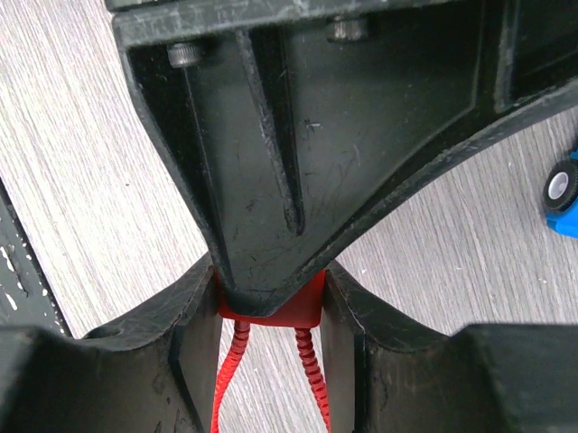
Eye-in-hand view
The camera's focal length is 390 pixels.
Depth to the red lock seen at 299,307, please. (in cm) Maybe 11.9cm.
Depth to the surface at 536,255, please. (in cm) Maybe 22.9cm.
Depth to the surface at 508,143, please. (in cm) Maybe 21.8cm.
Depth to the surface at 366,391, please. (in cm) Maybe 7.3cm.
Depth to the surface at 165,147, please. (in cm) Maybe 7.7cm.
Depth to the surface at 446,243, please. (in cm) Maybe 23.3cm.
